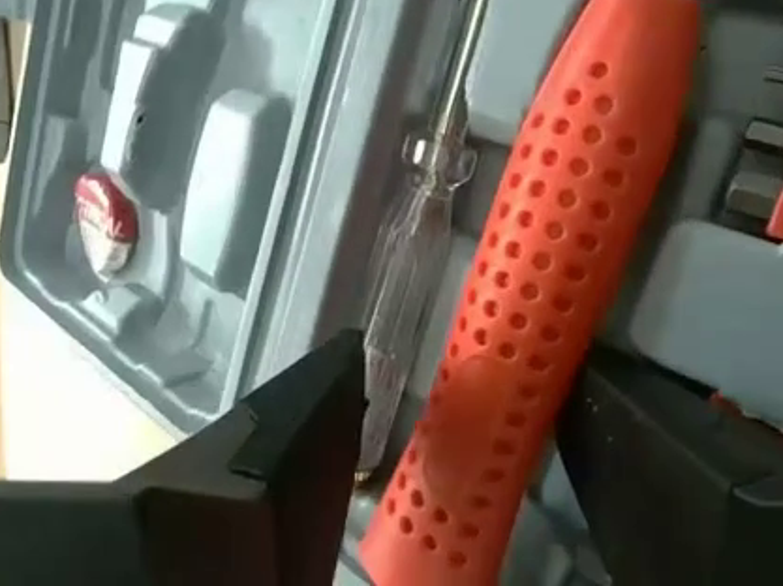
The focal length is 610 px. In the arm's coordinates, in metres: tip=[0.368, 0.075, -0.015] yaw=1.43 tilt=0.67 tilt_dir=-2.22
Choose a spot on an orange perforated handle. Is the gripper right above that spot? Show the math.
Orange perforated handle: pixel (552, 286)
Going straight down, the gripper lands at: (461, 360)
Gap right in the picture: about 0.023 m
Gap up in the picture: about 0.016 m
Picture right, in the arm's axes = (cos(yaw), sin(yaw)) = (cos(1.43), sin(1.43)) = (0.140, 0.990)
Picture up, in the arm's axes = (-sin(yaw), cos(yaw)) = (-0.990, 0.140)
Move = gap right * picture right + gap up * picture up = 0.023 * (0.140, 0.990) + 0.016 * (-0.990, 0.140) = (-0.013, 0.025) m
New position = tip + move = (0.368, 0.075) + (-0.013, 0.025) = (0.355, 0.100) m
Distance to move = sqrt((-0.013)^2 + 0.025^2) = 0.028 m
Lined up (within 0.02 m)? 0.028 >= 0.02, so no
